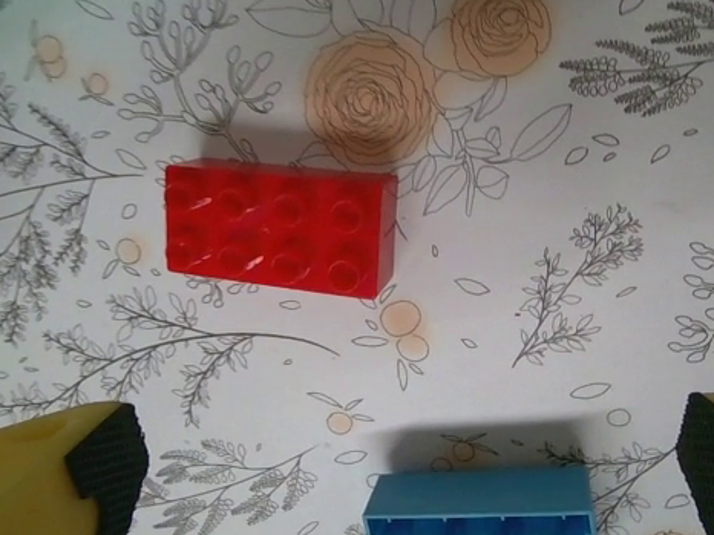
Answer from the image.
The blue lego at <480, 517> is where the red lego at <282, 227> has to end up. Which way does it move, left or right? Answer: right
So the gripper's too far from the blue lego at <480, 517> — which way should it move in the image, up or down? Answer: down
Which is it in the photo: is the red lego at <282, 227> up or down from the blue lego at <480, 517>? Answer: up
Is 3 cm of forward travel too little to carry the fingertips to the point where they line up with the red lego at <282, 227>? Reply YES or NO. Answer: YES.
